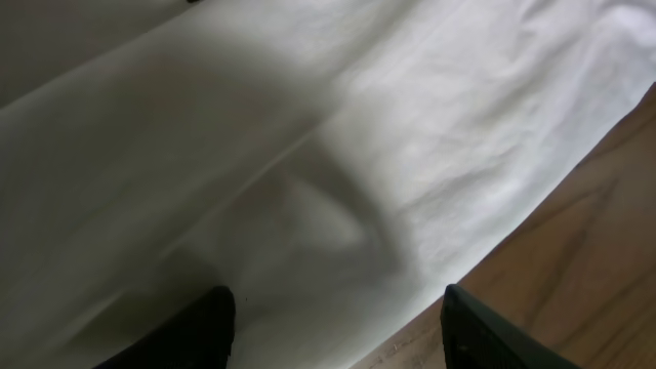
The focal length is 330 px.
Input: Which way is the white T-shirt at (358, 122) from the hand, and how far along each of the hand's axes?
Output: 1.0 centimeters right / 4.3 centimeters up / 3.6 centimeters forward
